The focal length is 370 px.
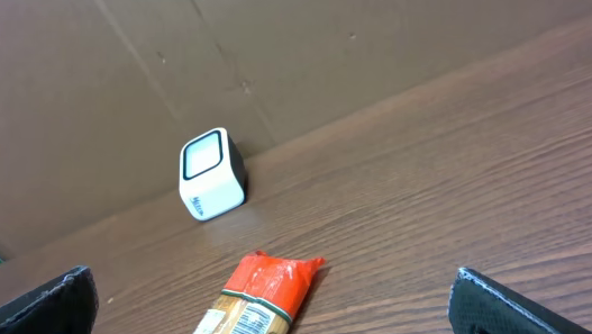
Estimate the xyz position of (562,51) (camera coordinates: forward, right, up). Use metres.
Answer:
(0.487, 0.345, 0.151)

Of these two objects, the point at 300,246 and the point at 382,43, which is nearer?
the point at 300,246

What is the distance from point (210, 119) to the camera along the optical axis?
65.9 centimetres

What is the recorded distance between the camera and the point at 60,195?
0.78m

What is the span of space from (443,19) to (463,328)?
0.55 meters

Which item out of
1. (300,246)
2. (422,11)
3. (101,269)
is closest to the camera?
(300,246)

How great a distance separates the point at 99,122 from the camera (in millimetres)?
675

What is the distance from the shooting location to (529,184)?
33.3 centimetres

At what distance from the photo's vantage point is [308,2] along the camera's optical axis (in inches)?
21.45

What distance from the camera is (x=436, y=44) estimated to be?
566 mm

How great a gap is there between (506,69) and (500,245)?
1.055ft

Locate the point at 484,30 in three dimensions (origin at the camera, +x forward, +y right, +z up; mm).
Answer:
(553, 281, 204)

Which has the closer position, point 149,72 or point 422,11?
point 422,11

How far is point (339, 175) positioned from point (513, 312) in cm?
41.4

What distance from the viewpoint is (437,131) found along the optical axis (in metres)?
0.47

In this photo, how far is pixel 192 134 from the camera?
2.220ft

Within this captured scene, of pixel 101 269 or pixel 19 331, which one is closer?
pixel 19 331

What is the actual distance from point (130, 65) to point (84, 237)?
1.287ft

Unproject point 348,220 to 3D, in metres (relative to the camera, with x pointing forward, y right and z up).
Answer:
(0.406, 0.057, -0.059)

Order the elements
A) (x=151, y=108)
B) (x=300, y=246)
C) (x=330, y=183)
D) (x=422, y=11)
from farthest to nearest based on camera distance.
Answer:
(x=151, y=108), (x=422, y=11), (x=330, y=183), (x=300, y=246)

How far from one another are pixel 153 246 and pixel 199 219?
0.307ft

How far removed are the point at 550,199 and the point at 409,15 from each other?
0.35 meters

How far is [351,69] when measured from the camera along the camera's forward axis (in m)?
0.59
